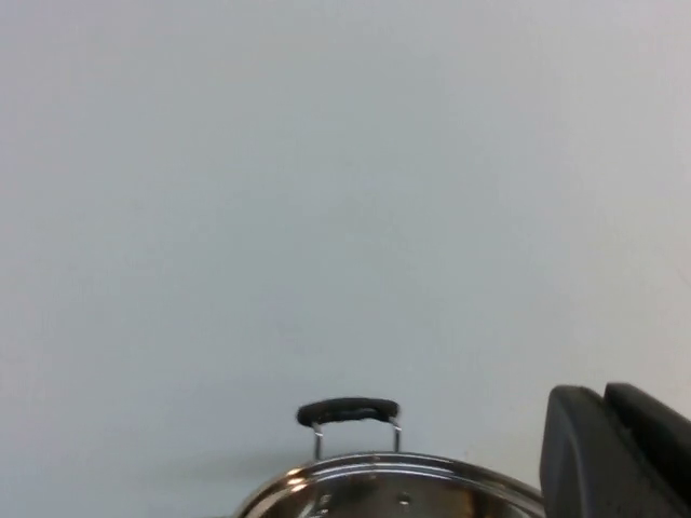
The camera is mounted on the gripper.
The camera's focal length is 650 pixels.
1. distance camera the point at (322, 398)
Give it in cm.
59.1
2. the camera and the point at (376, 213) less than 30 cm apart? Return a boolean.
False
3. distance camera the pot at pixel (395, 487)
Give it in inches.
18.8
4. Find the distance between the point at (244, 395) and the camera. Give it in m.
0.575
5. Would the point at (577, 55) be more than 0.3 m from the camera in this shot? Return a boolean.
True
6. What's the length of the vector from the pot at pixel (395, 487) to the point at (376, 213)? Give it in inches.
8.7
